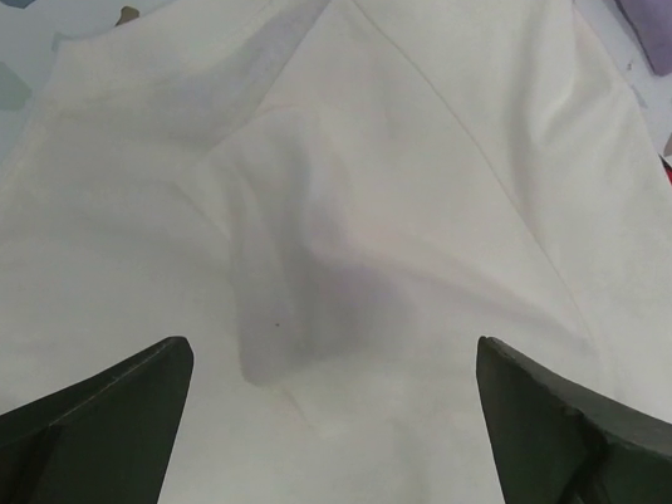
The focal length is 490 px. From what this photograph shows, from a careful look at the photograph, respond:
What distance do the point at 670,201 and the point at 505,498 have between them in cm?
20.5

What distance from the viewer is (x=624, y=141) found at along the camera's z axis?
24.0cm

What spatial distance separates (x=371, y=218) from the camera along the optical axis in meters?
0.233

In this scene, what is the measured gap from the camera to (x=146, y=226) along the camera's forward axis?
22.4cm

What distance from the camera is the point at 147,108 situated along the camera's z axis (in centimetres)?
21.8

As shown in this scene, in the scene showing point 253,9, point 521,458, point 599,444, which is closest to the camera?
point 599,444

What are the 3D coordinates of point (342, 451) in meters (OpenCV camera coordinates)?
(0.003, 0.102, 0.246)

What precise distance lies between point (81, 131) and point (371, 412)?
0.187m

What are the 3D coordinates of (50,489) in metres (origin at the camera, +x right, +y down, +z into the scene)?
(-0.046, 0.039, 0.080)

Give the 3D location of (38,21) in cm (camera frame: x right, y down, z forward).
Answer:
(-12.3, -9.5, 21.0)

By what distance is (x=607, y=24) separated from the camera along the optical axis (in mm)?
232

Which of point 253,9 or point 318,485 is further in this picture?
point 318,485

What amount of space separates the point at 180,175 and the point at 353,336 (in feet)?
0.360

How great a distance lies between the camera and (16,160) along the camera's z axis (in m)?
0.215

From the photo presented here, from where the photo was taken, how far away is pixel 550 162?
0.238m

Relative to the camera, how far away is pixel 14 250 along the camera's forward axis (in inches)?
8.64

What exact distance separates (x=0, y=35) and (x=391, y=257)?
190 mm

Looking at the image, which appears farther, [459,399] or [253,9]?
[459,399]

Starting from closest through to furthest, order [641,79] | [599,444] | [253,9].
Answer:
[599,444], [253,9], [641,79]

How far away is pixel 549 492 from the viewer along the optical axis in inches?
3.56

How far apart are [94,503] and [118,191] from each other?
15.6cm

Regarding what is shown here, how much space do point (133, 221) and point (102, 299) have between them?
39 millimetres
